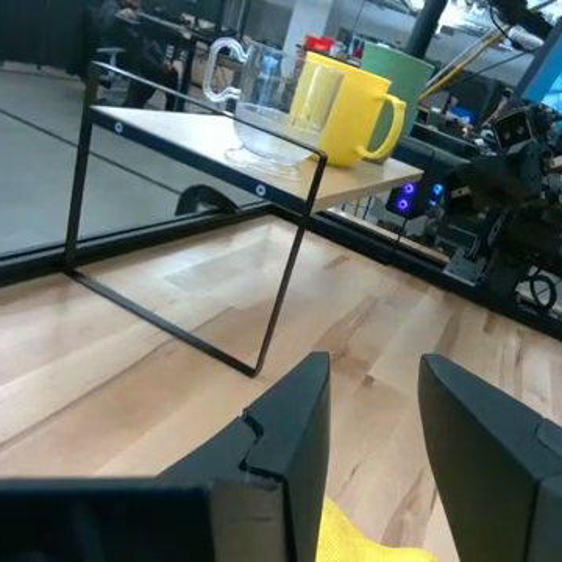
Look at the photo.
[request] How far is the yellow mug from the end of the gripper fingers? Report lengths in cm. A rough figure will do. Leave out the unit.
[reply] 40
[request] Distance of the cloth near (345, 539) from the gripper fingertips? Report lengths in cm. A rough figure will do. Leave out the unit.
[reply] 18
